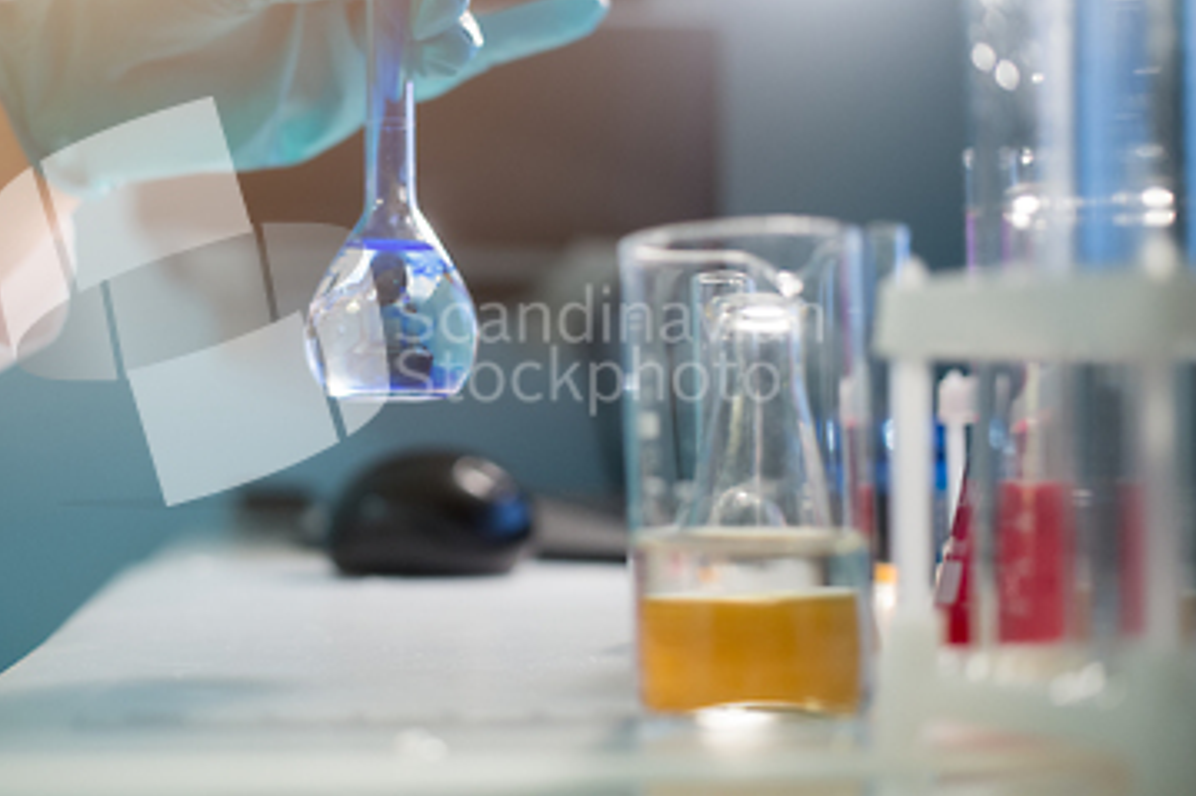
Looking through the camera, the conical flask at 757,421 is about 55.7 cm away.
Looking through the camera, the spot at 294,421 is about 121.2 cm away.
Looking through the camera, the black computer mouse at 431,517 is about 90.4 cm away.
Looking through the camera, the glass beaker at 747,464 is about 55.6 cm away.
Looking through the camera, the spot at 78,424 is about 118.5 cm away.
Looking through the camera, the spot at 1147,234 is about 47.2 cm away.
